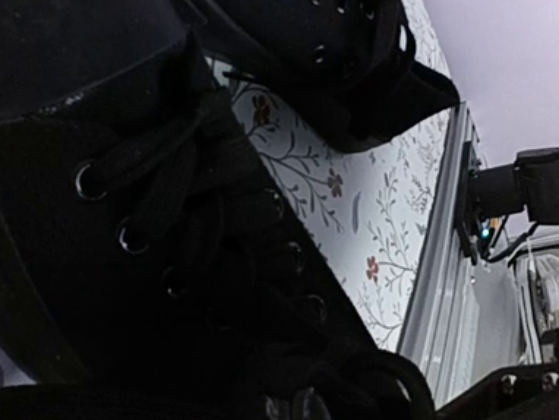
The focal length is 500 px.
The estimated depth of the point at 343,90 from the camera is 216 mm.
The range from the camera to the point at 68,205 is 98 mm.
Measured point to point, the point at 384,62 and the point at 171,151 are 135 mm apart.
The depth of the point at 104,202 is 103 mm.
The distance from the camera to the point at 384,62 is 213 mm.
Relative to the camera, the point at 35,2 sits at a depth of 89 mm.
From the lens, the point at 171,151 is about 112 mm away.
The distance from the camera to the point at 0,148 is 87 mm.
